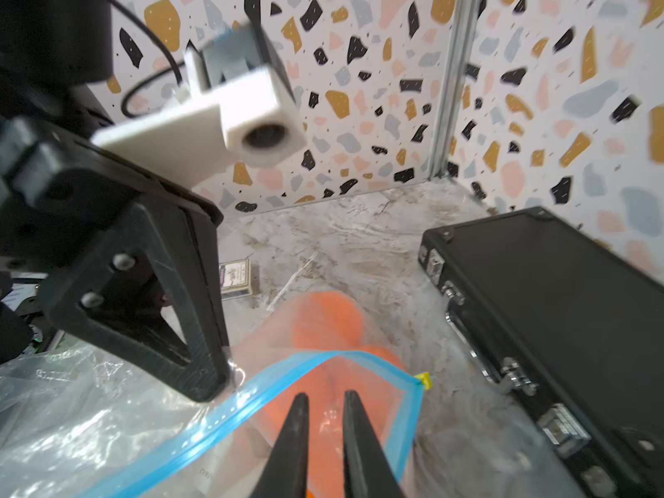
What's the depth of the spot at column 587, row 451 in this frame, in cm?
Approx. 21.9 centimeters
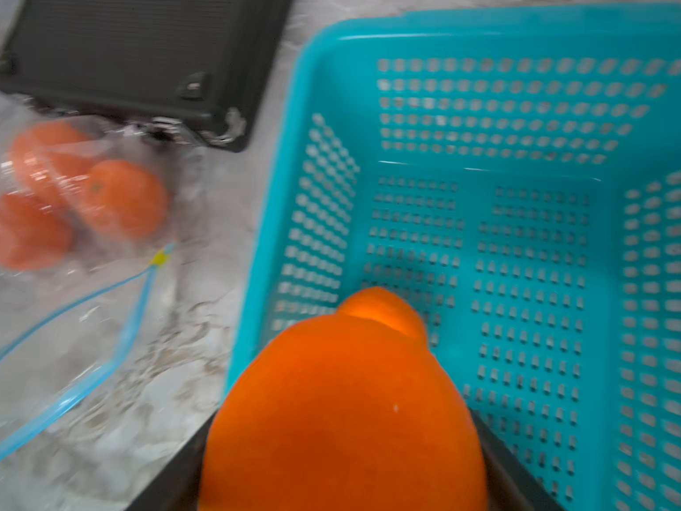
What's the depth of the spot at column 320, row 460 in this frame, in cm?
Approx. 6.4 centimeters
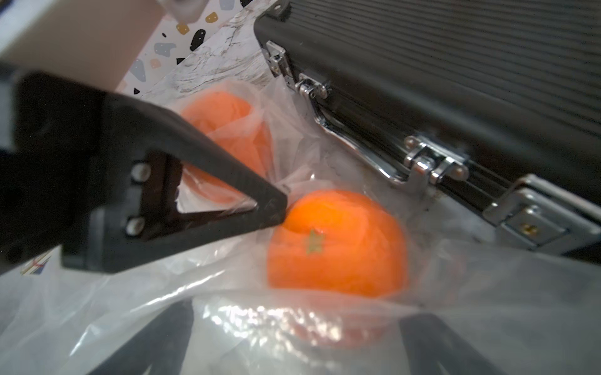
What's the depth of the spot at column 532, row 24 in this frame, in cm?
Approx. 9.9 centimeters
